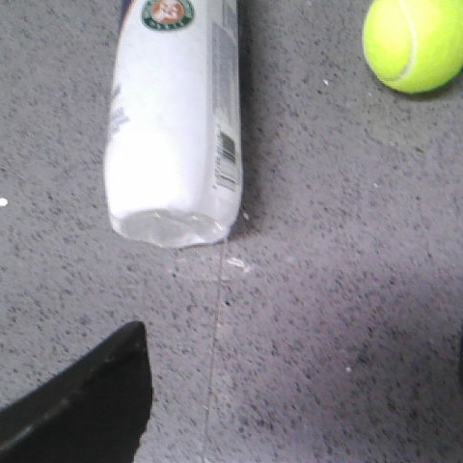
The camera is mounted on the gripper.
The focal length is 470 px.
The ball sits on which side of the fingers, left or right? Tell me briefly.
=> Should be right.
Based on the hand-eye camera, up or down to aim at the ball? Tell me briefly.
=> The gripper should go up.
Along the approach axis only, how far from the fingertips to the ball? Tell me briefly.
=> Approximately 19.1 cm.
